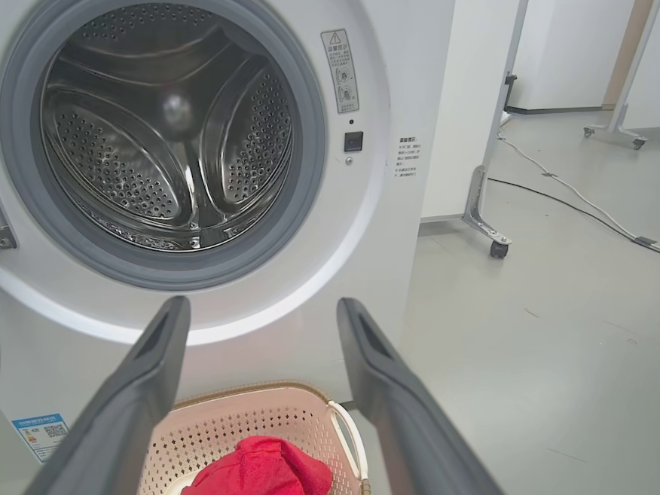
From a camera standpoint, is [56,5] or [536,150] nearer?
[56,5]

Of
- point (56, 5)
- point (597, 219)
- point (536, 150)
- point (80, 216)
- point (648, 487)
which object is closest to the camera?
point (56, 5)

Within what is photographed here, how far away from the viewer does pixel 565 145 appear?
2232 millimetres

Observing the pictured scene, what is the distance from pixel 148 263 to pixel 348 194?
0.249m

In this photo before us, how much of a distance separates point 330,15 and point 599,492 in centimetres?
70.2

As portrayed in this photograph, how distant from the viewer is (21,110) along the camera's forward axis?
282 millimetres

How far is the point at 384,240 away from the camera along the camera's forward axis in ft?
1.533

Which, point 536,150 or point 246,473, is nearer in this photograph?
point 246,473

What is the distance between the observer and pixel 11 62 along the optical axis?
10.36 inches

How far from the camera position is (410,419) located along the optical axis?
2.39 inches

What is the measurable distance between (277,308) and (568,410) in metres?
0.550

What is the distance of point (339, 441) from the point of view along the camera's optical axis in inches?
17.48

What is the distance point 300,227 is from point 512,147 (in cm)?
211.8

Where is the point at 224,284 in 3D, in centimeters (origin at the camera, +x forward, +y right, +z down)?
(44.3, -13.0, 4.7)

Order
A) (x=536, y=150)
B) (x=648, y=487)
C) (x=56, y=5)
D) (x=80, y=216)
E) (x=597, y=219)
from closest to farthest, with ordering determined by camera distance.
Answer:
(x=56, y=5), (x=80, y=216), (x=648, y=487), (x=597, y=219), (x=536, y=150)

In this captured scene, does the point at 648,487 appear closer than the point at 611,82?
Yes

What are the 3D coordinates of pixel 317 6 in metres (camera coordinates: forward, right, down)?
(0.331, -0.010, -0.218)

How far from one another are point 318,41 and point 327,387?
465 mm

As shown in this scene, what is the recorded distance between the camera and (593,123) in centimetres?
265.9

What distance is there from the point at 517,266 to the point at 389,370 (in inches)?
45.09

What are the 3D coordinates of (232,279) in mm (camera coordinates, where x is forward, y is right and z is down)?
(443, -119, 41)

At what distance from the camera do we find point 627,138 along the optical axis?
234.1 centimetres

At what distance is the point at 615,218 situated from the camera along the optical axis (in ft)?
4.637
